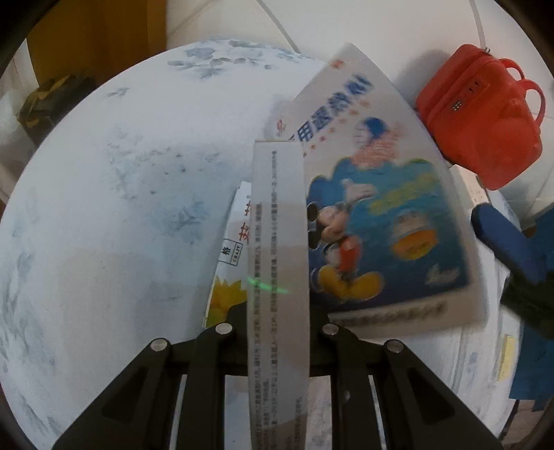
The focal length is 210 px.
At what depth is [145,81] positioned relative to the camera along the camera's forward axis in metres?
0.18

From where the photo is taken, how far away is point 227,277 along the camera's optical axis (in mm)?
130

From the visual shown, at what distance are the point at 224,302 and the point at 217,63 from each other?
0.29 m

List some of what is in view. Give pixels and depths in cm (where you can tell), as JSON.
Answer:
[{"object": "thin grey-white box", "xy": [277, 260], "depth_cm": 6.6}, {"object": "red bag", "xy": [481, 114]}, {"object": "round white table", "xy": [121, 208], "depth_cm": 12.7}, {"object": "small white box", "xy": [471, 183]}, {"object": "blue Mickey Mouse box", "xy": [381, 215]}, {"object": "white sunflower box", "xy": [229, 263], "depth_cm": 13.4}]

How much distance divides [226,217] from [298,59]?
1.024 feet

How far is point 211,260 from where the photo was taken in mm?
132

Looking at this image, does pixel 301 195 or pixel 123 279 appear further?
pixel 123 279

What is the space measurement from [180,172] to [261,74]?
186mm

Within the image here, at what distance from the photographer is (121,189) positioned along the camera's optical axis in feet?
0.43

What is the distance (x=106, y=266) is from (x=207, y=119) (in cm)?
15.2

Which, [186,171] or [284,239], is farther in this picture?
[186,171]

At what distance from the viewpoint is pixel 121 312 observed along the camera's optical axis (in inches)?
4.08

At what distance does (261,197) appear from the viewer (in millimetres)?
71

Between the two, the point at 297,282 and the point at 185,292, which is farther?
the point at 185,292

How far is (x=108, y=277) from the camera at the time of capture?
0.357 ft

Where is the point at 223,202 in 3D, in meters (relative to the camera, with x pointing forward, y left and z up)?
(0.148, 0.038, 0.021)

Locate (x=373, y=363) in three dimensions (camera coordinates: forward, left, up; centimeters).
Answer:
(6.1, -3.5, -4.8)

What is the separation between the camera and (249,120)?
0.18 metres
